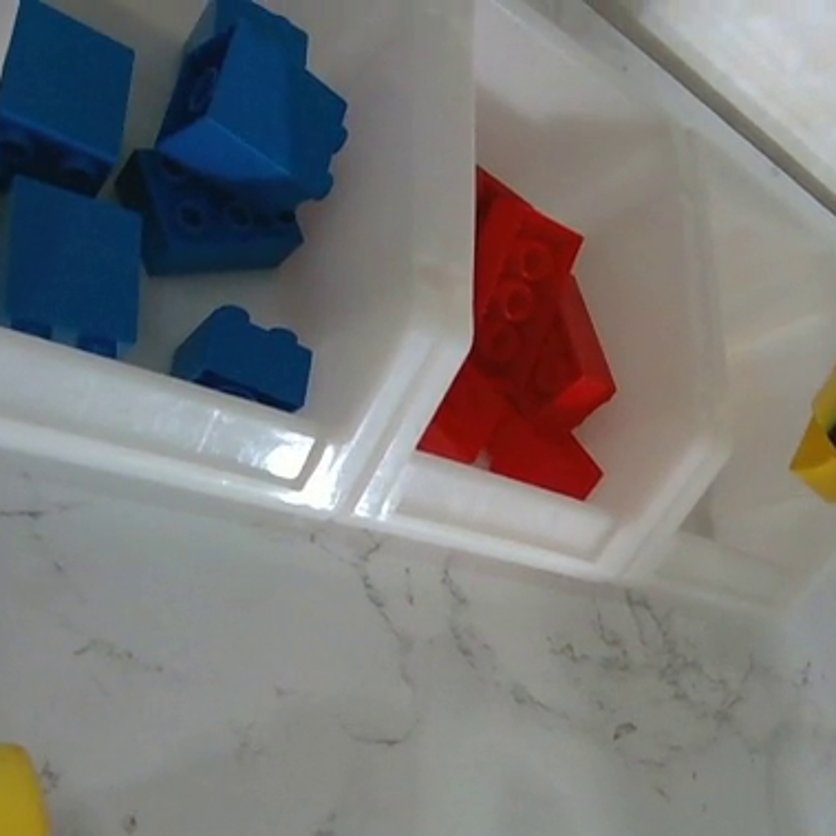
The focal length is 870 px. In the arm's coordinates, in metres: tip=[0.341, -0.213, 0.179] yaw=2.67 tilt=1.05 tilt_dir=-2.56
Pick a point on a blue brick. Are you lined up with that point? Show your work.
Blue brick: pixel (237, 358)
Going straight down, the gripper lands at: (42, 805)
Gap right in the picture ≈ 0.021 m
Gap up in the picture ≈ 0.121 m
Picture right, in the arm's axes = (cos(yaw), sin(yaw)) = (cos(2.67), sin(2.67)) = (-0.891, 0.454)
Picture up, in the arm's axes = (-sin(yaw), cos(yaw)) = (-0.454, -0.891)
Move = gap right × picture right + gap up × picture up = 0.021 × (-0.891, 0.454) + 0.121 × (-0.454, -0.891) = (-0.074, -0.098) m
Goal = tip + move = (0.341, -0.213) + (-0.074, -0.098) = (0.267, -0.311) m
Distance to move = √((-0.074)² + (-0.098)²) = 0.123 m
Lined up (within 0.02 m)? 0.123 ≥ 0.02, so no
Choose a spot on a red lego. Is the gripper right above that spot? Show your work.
Red lego: pixel (541, 457)
Going straight down, the gripper lands at: (42, 805)
Gap right in the picture ≈ 0.142 m
Gap up in the picture ≈ 0.125 m
Picture right, in the arm's axes = (cos(yaw), sin(yaw)) = (cos(2.67), sin(2.67)) = (-0.891, 0.454)
Picture up, in the arm's axes = (-sin(yaw), cos(yaw)) = (-0.454, -0.891)
Move = gap right × picture right + gap up × picture up = 0.142 × (-0.891, 0.454) + 0.125 × (-0.454, -0.891) = (-0.183, -0.047) m
Goal = tip + move = (0.341, -0.213) + (-0.183, -0.047) = (0.158, -0.260) m
Distance to move = √((-0.183)² + (-0.047)²) = 0.189 m
Lined up (within 0.02 m)? 0.189 ≥ 0.02, so no
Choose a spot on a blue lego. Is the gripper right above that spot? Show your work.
Blue lego: pixel (65, 252)
Going straight down, the gripper lands at: (42, 805)
Gap right in the picture ≈ -0.027 m, after correcting for the viewing angle (in raw pixels, the point is right of the landing spot)
Gap up in the picture ≈ 0.132 m
Picture right, in the arm's axes = (cos(yaw), sin(yaw)) = (cos(2.67), sin(2.67)) = (-0.891, 0.454)
Picture up, in the arm's axes = (-sin(yaw), cos(yaw)) = (-0.454, -0.891)
Move = gap right × picture right + gap up × picture up = -0.027 × (-0.891, 0.454) + 0.132 × (-0.454, -0.891) = (-0.036, -0.130) m
Goal = tip + move = (0.341, -0.213) + (-0.036, -0.130) = (0.305, -0.343) m
Distance to move = √((-0.036)² + (-0.130)²) = 0.135 m
Lined up (within 0.02 m)? 0.135 ≥ 0.02, so no
